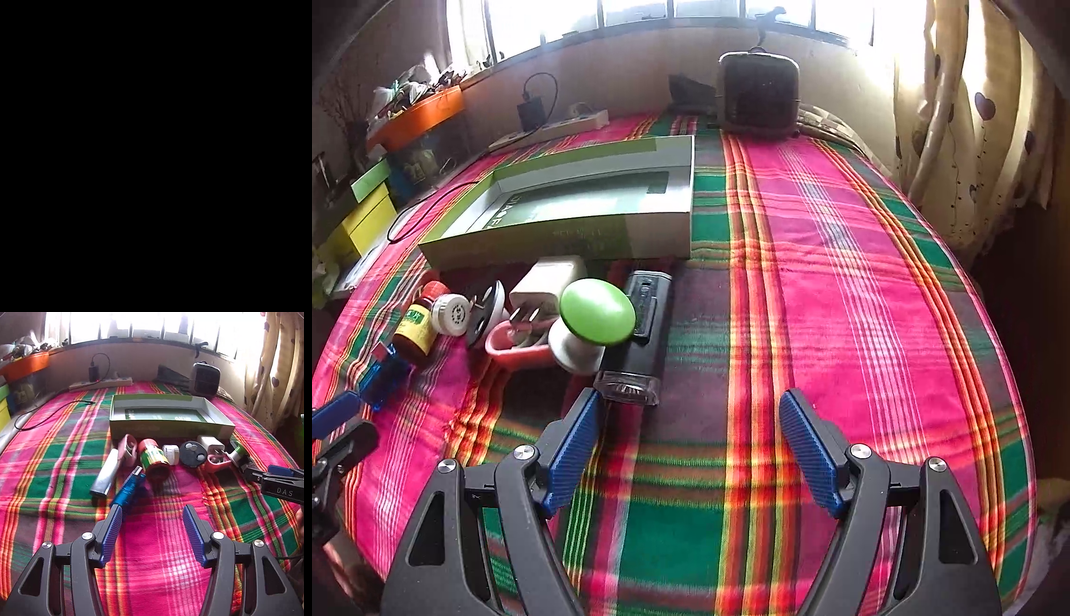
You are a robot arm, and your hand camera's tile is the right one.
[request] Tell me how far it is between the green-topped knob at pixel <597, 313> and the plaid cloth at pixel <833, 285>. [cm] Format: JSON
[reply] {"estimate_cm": 14.0}
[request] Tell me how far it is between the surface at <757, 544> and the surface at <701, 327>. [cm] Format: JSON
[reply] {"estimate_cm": 10.8}
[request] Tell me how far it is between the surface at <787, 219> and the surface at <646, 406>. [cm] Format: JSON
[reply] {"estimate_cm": 17.5}
